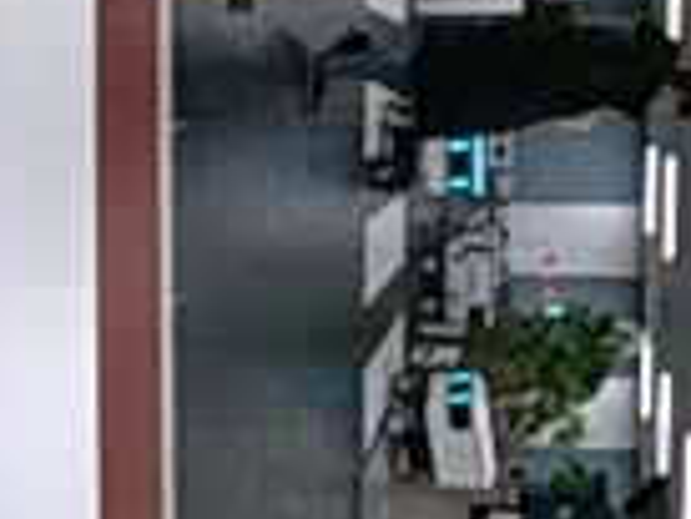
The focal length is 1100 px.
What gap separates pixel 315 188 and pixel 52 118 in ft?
15.882

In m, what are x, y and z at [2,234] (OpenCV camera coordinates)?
(-0.161, -0.013, 0.517)

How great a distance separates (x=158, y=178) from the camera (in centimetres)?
321.7

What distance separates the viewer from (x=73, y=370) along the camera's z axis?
0.600 m

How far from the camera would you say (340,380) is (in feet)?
20.120

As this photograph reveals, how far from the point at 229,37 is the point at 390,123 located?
3574mm

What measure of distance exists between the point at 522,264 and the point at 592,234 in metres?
0.685

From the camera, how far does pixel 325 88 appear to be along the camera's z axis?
5.485 m

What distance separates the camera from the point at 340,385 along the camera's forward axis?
6137mm

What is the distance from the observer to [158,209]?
10.604 feet

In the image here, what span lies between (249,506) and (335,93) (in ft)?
7.706

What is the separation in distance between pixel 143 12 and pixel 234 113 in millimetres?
959

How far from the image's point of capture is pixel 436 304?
9.698 m

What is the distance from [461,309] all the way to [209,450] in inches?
237.92

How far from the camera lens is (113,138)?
2876mm

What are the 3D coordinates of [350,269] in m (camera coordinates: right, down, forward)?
(0.031, 0.047, 6.400)

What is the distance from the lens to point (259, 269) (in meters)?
4.374

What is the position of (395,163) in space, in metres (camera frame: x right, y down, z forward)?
(0.340, -0.656, 7.335)
